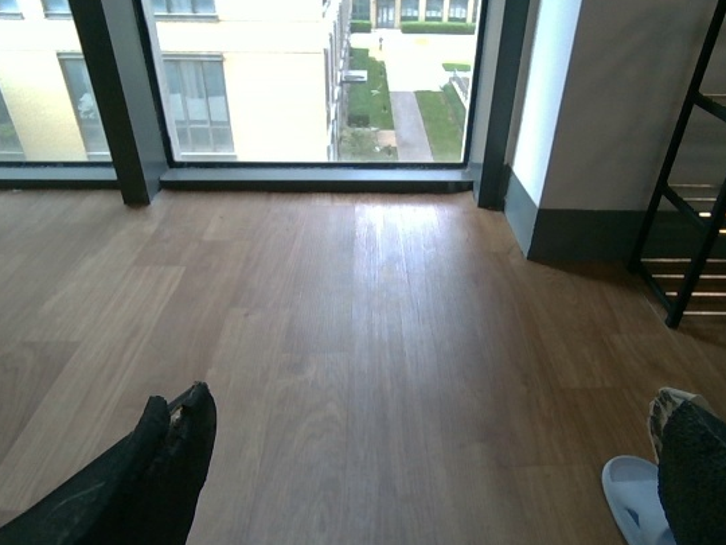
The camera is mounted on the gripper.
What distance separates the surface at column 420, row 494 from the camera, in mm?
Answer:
639mm.
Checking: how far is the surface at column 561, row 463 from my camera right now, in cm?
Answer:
Looks like 67.2cm.
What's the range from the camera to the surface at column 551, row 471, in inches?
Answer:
Looks like 26.1in.
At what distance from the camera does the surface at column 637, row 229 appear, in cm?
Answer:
It's 109.3cm away.
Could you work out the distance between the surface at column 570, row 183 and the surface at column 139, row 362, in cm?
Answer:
Straight line: 85.0cm.
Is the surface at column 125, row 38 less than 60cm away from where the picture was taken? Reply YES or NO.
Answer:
NO
